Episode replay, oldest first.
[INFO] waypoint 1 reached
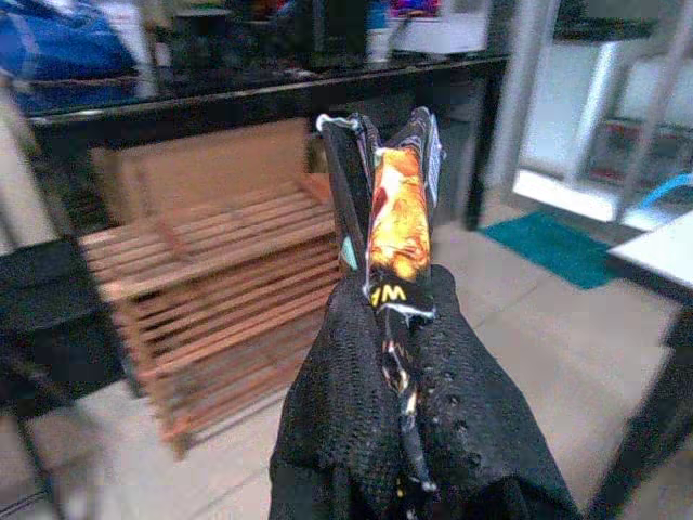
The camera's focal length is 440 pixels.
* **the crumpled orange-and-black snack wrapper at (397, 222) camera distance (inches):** 3.2
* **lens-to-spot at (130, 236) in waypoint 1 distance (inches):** 34.1
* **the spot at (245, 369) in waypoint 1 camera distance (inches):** 43.3
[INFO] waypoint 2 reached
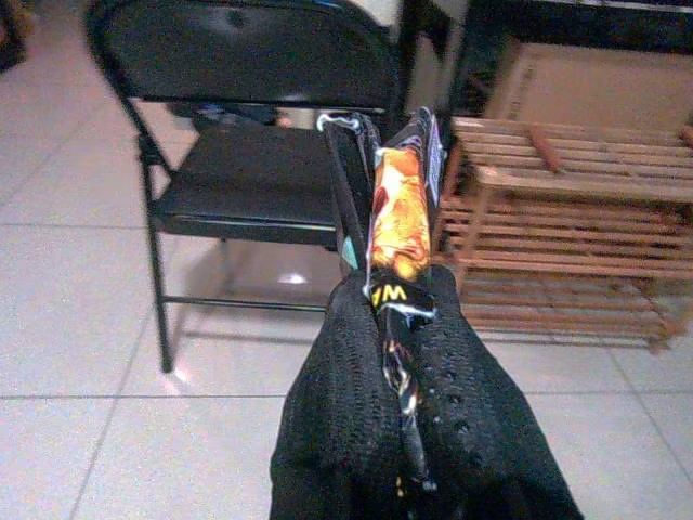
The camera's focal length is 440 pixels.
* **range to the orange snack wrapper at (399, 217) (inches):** 3.0
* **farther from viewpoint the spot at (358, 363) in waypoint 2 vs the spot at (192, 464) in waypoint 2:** spot at (192, 464) in waypoint 2
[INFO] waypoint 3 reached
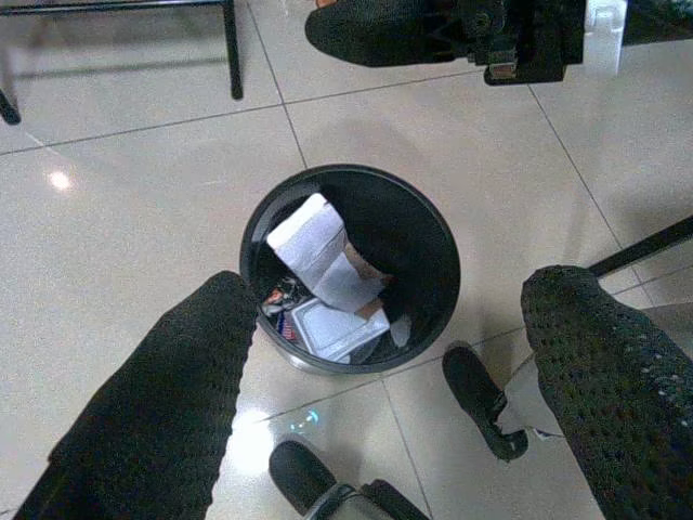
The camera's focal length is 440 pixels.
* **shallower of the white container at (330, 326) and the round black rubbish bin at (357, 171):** round black rubbish bin
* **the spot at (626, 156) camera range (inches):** 36.5
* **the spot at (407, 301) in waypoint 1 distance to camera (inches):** 2.9
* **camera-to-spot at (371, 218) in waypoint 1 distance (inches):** 3.4
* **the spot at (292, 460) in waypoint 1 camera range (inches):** 2.4
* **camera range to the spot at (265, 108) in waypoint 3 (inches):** 32.5
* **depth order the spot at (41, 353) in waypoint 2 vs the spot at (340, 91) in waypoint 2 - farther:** spot at (41, 353) in waypoint 2
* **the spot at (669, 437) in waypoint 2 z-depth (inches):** 34.7
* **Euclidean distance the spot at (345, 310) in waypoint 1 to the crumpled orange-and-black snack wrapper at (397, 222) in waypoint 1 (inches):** 0.8
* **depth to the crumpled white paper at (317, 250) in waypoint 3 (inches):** 22.8
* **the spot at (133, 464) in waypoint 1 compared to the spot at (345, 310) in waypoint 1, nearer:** spot at (345, 310) in waypoint 1
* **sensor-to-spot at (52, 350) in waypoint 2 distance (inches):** 35.7
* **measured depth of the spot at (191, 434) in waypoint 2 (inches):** 31.8
